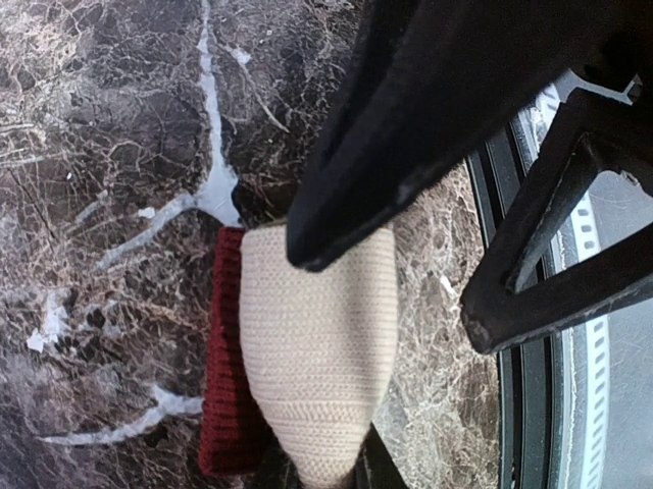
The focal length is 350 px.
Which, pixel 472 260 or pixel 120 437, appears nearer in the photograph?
pixel 120 437

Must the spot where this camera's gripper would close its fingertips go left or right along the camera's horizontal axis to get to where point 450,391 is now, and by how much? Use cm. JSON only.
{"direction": "right", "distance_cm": 5.2}

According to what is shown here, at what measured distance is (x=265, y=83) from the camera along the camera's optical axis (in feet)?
0.40

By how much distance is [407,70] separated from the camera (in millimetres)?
32

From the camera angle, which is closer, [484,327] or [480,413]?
[484,327]

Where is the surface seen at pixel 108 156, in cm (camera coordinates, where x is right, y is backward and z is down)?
(-6.8, -9.7, -2.9)

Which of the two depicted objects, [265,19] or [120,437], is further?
[265,19]

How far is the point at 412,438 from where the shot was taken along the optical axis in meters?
0.12

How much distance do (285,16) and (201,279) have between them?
0.381 ft

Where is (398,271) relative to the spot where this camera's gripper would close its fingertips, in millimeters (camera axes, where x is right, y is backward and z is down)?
(28, -38, -42)

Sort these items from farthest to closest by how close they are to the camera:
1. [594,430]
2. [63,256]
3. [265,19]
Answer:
[594,430], [265,19], [63,256]

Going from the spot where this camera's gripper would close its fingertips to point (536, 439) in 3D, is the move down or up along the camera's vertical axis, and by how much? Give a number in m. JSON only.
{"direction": "down", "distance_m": 0.053}

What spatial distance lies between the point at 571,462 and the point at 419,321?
16.3cm

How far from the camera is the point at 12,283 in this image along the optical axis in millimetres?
79

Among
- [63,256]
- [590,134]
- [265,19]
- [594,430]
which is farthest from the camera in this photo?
[594,430]

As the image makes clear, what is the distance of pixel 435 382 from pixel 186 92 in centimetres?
14.3

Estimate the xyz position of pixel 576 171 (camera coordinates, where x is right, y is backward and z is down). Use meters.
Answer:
(0.065, -0.071, -0.019)

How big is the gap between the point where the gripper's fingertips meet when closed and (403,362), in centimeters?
4.4

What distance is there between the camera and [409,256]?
13.1 cm

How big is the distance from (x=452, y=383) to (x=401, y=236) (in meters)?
0.06

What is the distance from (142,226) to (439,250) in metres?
0.11

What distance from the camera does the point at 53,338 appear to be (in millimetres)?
82

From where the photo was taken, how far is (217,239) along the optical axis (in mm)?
100

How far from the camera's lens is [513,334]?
6.4cm

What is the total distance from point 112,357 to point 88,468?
39mm

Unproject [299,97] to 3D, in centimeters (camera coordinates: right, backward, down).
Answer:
(-0.7, -12.6, -5.7)

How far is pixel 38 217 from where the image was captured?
0.09m
